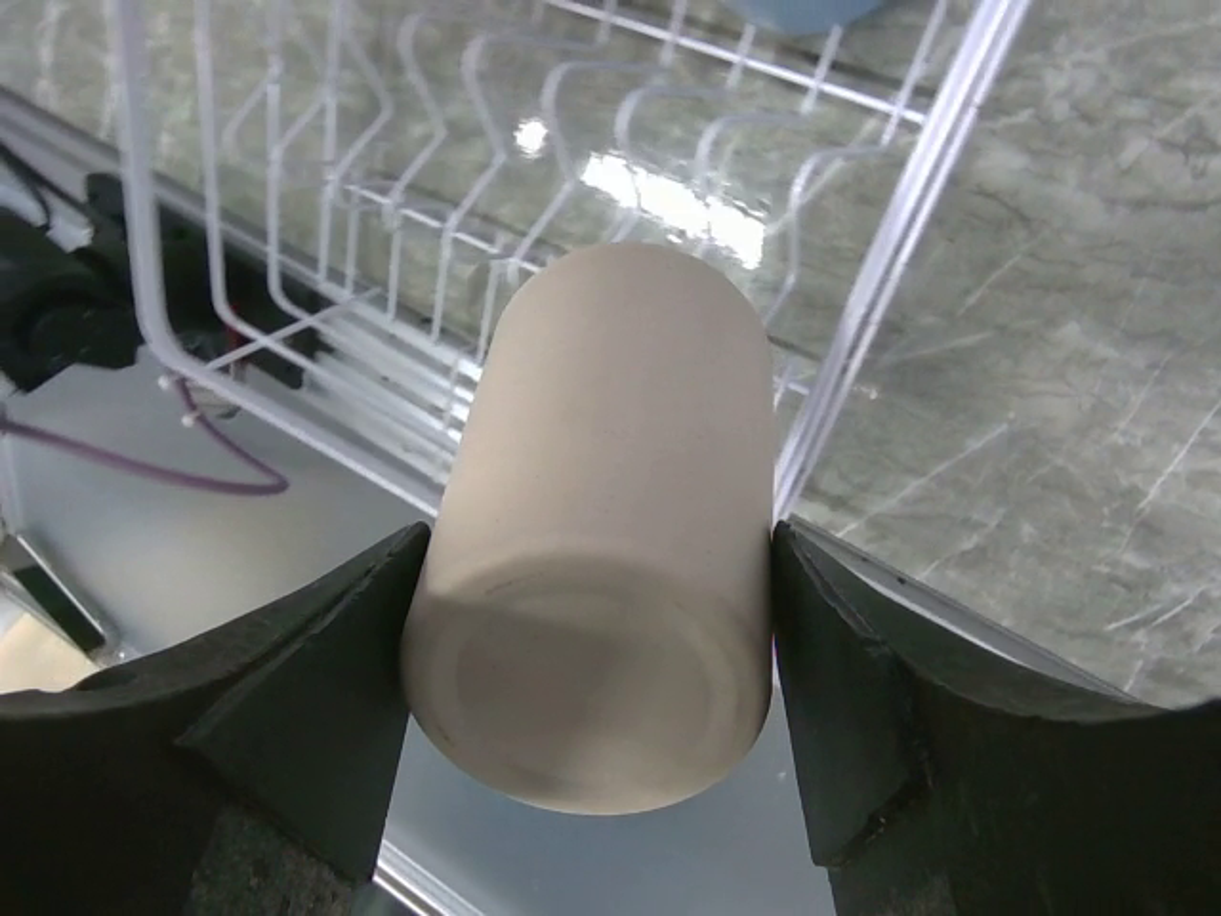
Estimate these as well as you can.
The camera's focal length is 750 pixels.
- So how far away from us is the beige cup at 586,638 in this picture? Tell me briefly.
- The beige cup at 586,638 appears at a camera distance of 4.4 in.
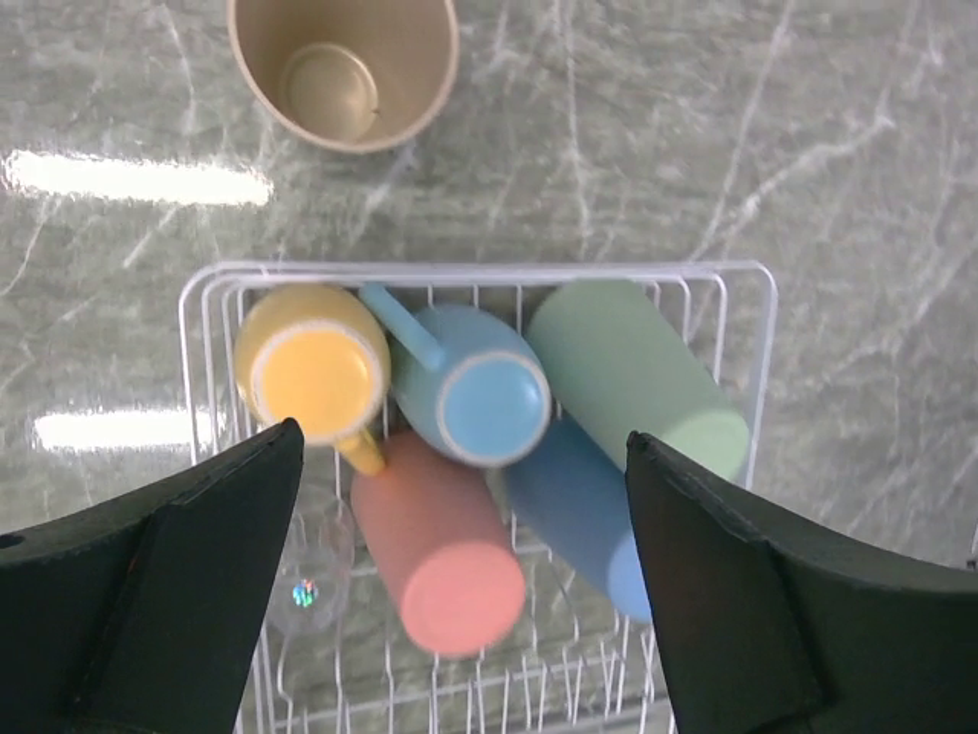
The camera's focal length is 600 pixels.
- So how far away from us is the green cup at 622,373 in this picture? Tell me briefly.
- The green cup at 622,373 appears at a camera distance of 12.0 in.
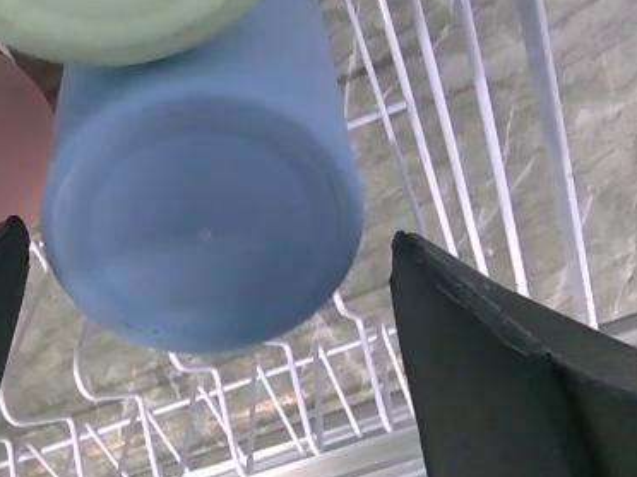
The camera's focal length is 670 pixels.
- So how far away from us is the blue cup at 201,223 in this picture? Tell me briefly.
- The blue cup at 201,223 appears at a camera distance of 4.8 in.
